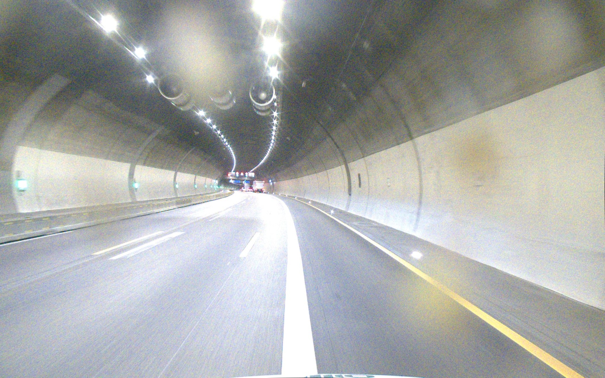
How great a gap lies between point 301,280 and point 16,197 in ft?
66.5

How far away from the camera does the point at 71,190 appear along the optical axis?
29.7 m

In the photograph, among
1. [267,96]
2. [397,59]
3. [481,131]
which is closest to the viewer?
[481,131]

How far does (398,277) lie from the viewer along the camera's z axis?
865 cm

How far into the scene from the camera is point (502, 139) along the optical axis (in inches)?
396

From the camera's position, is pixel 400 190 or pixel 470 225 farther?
pixel 400 190

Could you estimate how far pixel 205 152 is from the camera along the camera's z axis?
73.1 metres

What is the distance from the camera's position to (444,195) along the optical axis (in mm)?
14098

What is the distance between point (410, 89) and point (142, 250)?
823cm

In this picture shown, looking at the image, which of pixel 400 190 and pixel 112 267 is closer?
pixel 112 267

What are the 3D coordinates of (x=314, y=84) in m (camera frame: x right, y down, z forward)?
(0.33, -4.76, 25.07)

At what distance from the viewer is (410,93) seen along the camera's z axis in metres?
14.5

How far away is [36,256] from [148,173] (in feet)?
125

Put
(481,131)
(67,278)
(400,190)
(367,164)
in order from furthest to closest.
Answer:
(367,164) → (400,190) → (481,131) → (67,278)

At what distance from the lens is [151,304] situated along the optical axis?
6586 millimetres

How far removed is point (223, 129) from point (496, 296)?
54.9 m

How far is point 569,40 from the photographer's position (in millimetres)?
7007

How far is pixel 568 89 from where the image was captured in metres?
7.47

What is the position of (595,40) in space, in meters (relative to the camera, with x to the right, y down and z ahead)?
(3.66, -1.77, 6.47)

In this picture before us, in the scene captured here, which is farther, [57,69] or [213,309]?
[57,69]

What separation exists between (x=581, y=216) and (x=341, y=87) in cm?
1473

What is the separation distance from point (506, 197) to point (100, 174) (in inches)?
1202

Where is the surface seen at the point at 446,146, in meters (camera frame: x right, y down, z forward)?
(3.70, -1.01, 13.58)
